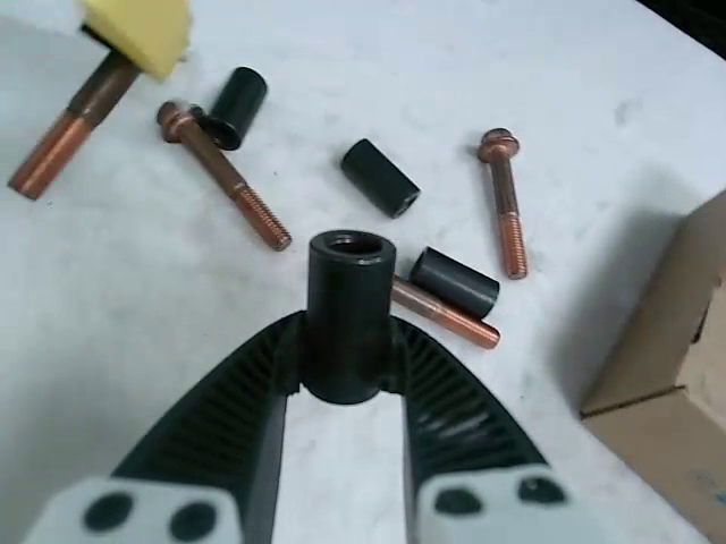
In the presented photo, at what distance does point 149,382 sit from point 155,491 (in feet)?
0.32

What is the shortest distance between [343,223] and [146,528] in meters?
0.16

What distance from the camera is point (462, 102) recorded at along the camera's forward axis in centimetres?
27.8

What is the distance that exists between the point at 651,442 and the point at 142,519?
17.0 centimetres

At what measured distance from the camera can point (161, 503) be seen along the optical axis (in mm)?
75

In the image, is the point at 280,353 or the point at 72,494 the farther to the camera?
the point at 280,353

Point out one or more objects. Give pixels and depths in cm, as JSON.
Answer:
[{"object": "black sleeve", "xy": [349, 319], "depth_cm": 11.5}]

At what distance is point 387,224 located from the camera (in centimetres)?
22.1

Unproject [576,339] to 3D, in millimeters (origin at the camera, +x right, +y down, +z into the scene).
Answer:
(85, 28, 217)

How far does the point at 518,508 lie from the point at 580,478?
130 mm

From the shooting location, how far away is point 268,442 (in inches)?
3.69

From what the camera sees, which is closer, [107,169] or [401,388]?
[401,388]

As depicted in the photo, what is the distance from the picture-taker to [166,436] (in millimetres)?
89

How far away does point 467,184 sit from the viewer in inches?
9.71

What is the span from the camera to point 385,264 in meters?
0.11

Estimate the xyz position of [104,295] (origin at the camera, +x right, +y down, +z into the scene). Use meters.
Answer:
(-0.093, 0.008, 0.177)

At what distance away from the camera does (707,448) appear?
16.5 cm

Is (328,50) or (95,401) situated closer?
(95,401)
